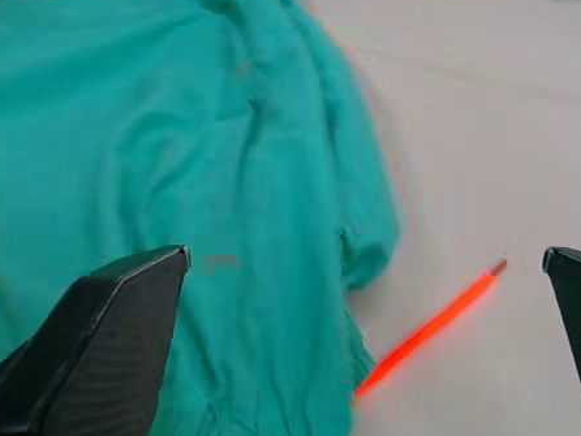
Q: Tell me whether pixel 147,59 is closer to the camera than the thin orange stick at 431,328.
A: no
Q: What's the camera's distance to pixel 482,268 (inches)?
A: 8.1 inches
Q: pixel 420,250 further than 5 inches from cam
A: yes
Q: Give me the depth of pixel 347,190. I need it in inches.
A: 9.0 inches
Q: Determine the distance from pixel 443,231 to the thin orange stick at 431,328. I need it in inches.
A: 1.8 inches
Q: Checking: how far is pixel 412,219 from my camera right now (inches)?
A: 8.8 inches
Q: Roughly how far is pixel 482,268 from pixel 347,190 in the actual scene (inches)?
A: 2.7 inches
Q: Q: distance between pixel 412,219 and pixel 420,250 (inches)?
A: 0.6 inches
